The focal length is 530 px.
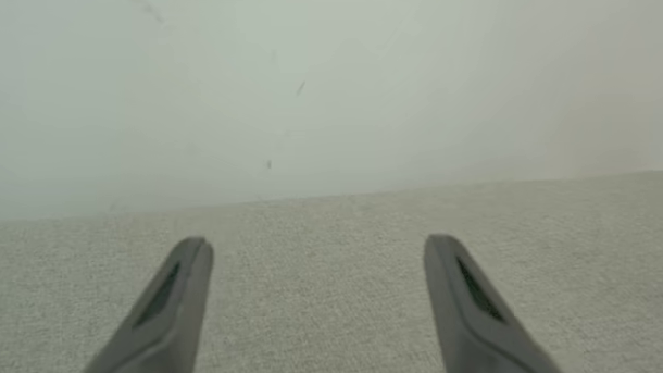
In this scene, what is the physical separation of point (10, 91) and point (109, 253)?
0.993ft

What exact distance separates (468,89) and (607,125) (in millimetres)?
272

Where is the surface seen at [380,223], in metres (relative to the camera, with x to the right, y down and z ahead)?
(0.033, 0.025, 0.357)

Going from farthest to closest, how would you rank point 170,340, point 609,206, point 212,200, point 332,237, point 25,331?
point 212,200
point 609,206
point 332,237
point 25,331
point 170,340

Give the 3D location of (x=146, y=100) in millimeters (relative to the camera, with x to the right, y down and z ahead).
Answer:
(-190, -88, 546)

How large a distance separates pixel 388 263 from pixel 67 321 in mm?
168

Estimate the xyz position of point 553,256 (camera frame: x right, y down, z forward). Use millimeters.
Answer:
(137, 43, 334)

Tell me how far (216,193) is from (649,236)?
1.409ft

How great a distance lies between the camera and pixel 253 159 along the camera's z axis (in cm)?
62.4

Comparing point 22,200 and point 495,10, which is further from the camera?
point 495,10

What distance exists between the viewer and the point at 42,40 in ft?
1.590

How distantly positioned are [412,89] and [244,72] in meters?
0.212

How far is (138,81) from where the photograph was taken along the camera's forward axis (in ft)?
1.752

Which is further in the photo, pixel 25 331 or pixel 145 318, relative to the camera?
pixel 25 331

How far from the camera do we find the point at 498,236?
353mm

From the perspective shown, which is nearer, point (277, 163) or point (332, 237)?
point (332, 237)

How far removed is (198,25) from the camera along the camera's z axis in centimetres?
53.3

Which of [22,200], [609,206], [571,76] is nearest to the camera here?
[609,206]

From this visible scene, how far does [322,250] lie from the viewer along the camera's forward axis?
0.312 meters

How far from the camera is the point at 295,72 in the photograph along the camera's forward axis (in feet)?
1.954

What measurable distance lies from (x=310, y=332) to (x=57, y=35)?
404 mm

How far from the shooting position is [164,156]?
0.580 meters

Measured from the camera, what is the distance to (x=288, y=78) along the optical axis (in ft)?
1.956
